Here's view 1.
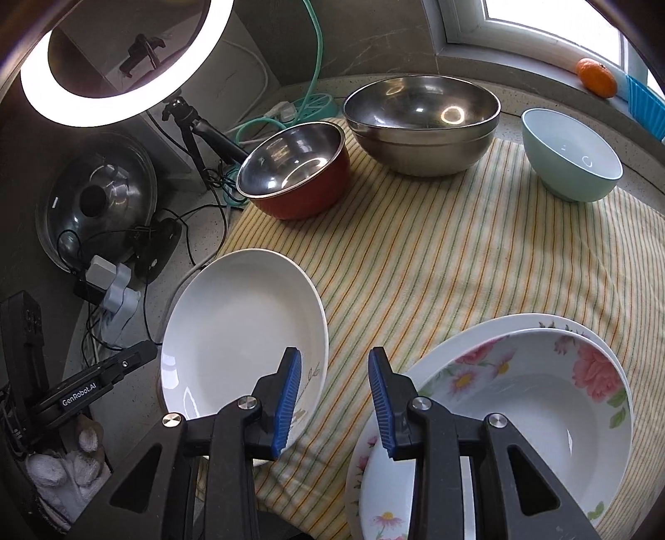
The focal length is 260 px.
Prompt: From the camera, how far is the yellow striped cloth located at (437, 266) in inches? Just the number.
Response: 7.0

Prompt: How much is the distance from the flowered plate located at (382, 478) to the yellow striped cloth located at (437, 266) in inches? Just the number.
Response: 5.7

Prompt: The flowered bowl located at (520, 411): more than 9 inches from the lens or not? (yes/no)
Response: no

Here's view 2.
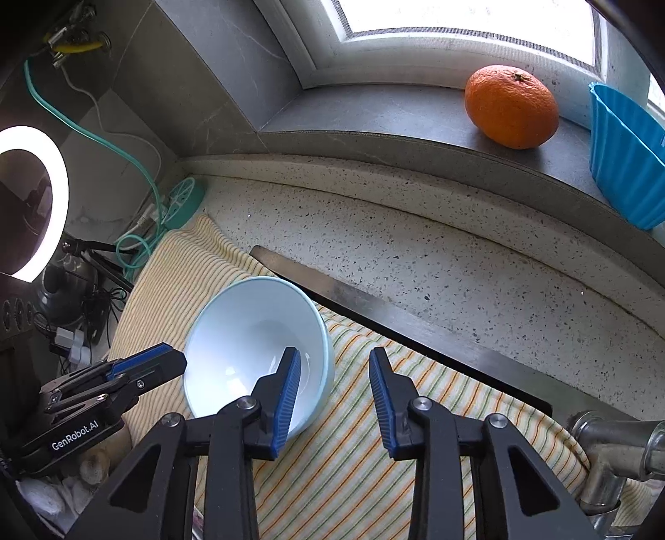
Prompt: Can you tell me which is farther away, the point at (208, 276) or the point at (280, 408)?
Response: point at (208, 276)

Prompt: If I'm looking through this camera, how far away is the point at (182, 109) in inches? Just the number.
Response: 10.7

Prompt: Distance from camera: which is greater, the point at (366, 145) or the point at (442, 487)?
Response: point at (366, 145)

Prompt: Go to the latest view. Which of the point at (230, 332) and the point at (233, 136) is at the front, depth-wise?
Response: point at (230, 332)

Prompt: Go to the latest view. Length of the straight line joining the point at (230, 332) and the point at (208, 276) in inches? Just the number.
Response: 4.9

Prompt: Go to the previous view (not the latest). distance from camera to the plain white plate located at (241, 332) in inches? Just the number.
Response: 8.5

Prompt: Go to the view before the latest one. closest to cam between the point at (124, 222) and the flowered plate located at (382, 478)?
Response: flowered plate located at (382, 478)

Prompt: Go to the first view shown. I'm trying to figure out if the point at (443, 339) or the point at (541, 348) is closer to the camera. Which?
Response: point at (541, 348)

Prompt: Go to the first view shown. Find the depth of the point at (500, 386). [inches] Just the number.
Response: 4.5

